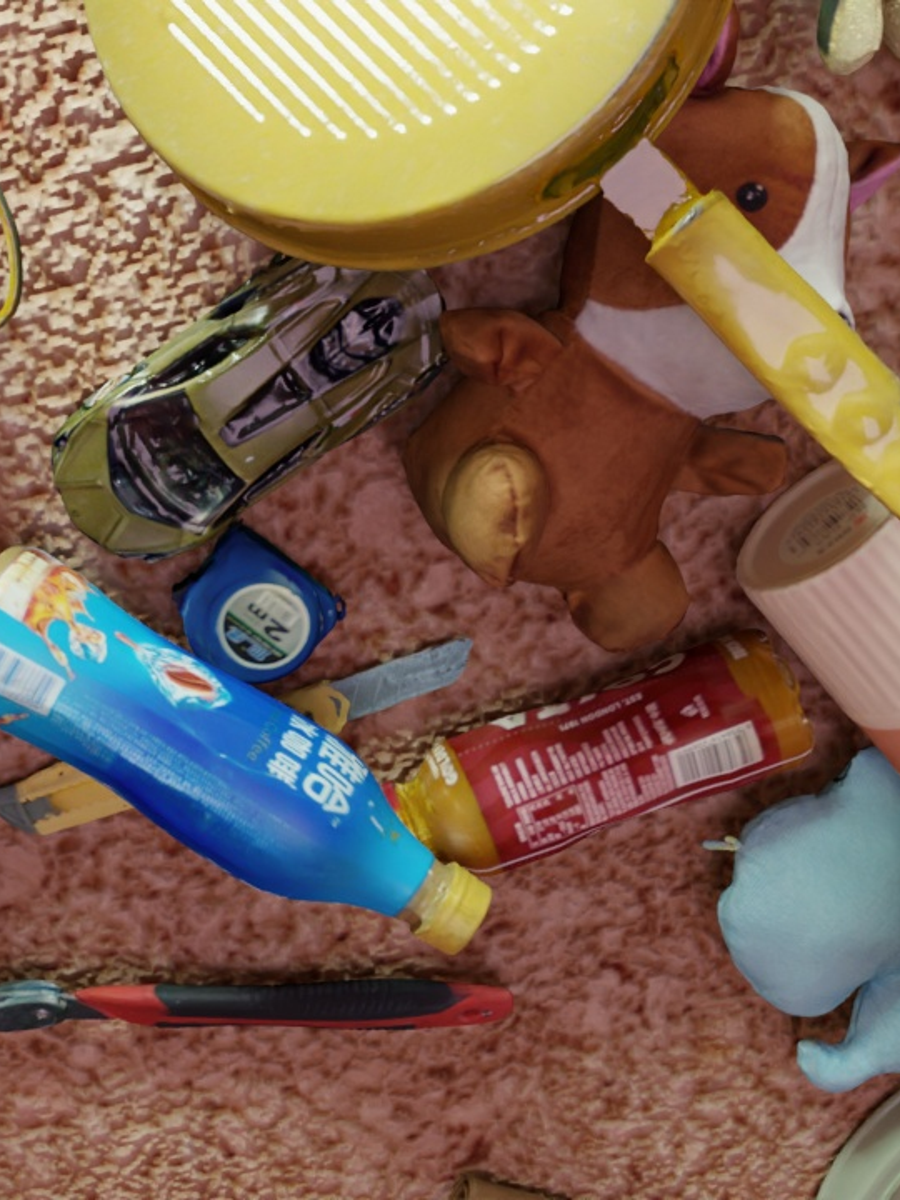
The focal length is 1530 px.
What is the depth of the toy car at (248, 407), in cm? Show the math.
Edges: (72, 523), (426, 271)
Actual size: about 15.6 cm
Size in the image = sqrt((426 - 72)^2 + (523 - 271)^2) = 435 px
Depth = focal length * actual size / size in the image = 1530 * 15.6 / 435 = 54.9 cm
